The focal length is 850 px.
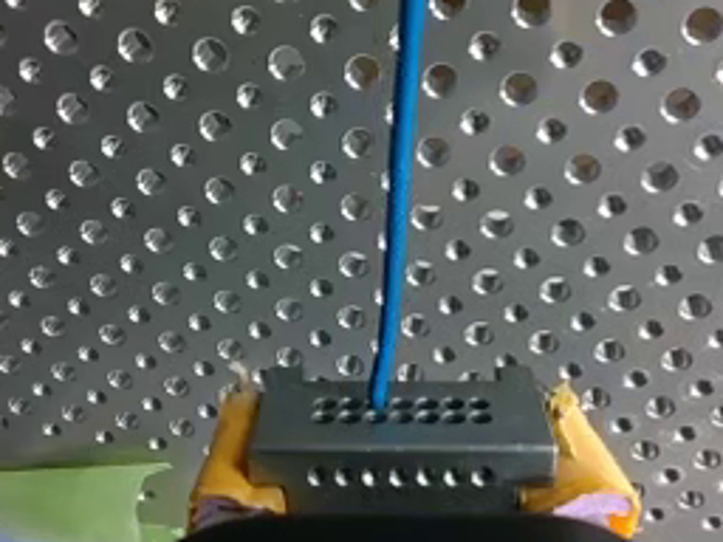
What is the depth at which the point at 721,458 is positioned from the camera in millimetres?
277

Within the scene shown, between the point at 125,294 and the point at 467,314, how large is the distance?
110mm

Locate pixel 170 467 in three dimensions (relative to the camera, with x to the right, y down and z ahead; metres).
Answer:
(-0.072, 0.074, 0.322)

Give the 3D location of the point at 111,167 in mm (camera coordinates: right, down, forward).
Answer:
(-72, -30, 250)

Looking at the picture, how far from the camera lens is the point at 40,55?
9.18 inches

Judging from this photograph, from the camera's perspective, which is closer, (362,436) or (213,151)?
(362,436)

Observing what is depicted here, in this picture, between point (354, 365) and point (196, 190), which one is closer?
point (196, 190)

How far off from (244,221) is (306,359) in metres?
0.054

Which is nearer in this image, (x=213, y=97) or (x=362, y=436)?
(x=362, y=436)

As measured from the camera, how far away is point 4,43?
233 mm

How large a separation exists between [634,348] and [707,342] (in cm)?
2.1

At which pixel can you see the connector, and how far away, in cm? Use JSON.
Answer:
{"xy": [402, 430], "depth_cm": 11.3}

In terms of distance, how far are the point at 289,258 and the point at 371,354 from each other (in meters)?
0.042

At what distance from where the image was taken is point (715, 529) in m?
0.296

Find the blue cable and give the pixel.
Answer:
(399, 182)

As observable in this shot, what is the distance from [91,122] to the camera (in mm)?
242

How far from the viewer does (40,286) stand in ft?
0.918

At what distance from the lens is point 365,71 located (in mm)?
221

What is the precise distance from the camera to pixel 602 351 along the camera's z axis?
0.263 m
